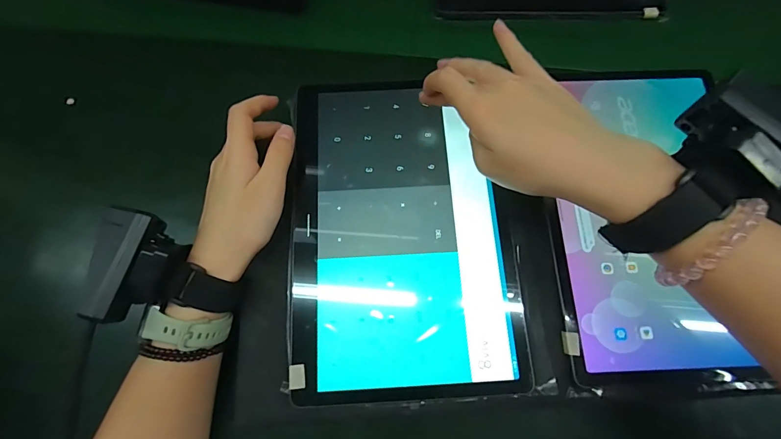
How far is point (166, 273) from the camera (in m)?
0.212
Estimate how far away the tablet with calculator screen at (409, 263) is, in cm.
28.6
